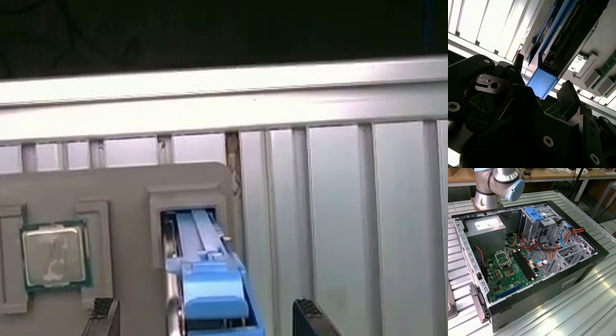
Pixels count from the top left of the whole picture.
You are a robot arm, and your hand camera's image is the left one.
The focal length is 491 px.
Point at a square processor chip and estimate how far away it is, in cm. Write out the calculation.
Location: (55, 255)
Opposite edges: (52, 224), (59, 289)
Apparent size = √((59 − 52)² + (289 − 224)²) = 65 px
Physical size ≈ 3.6 cm
Distance from the camera = focal length × physical size ÷ apparent size = 491 × 3.6 ÷ 65 = 27.2 cm
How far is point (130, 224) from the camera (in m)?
0.278
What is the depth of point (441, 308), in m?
0.293
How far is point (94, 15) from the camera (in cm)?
111.2
